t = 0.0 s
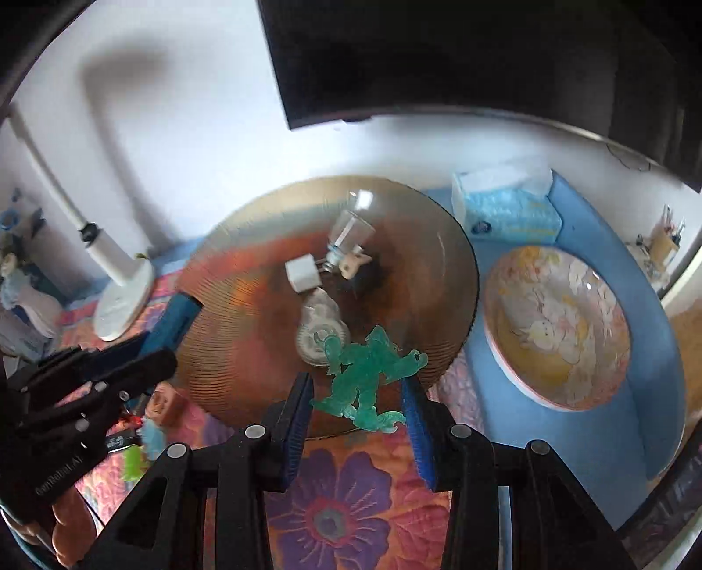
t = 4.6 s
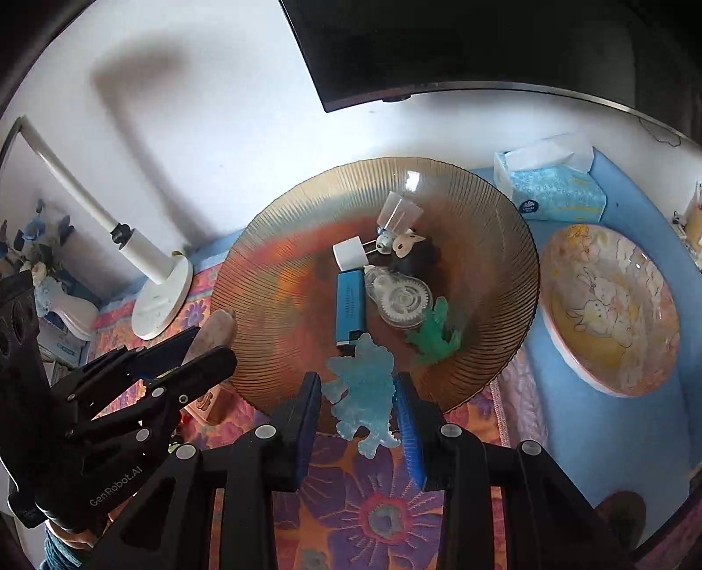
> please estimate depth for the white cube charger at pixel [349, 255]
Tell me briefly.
Roughly 26.0 centimeters from the viewpoint.
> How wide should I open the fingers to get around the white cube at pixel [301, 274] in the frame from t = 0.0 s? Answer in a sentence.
It measures about 3.2 centimeters.
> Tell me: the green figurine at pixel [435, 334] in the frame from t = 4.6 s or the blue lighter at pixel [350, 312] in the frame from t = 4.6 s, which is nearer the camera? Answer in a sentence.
That's the green figurine.
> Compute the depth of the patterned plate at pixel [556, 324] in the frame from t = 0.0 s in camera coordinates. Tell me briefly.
Looks like 22.6 centimeters.
